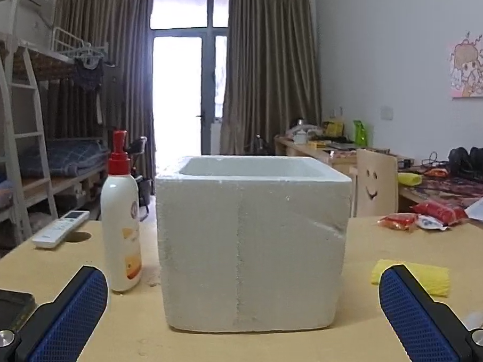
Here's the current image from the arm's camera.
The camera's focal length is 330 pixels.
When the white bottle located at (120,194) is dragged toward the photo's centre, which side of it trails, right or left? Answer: left
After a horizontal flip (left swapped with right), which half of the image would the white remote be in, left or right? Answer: right
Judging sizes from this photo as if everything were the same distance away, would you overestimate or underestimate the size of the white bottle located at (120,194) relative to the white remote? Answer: overestimate
